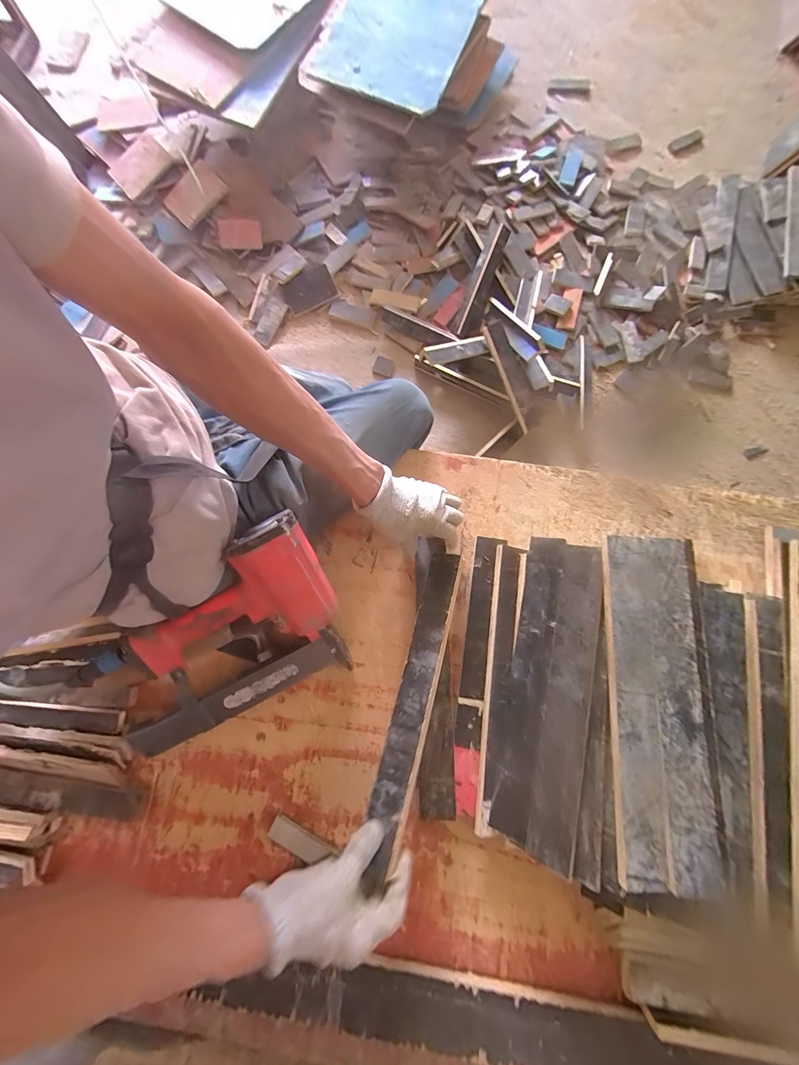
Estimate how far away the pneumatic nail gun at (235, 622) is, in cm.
47.9
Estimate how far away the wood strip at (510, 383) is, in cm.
121.9
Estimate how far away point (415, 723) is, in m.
0.45
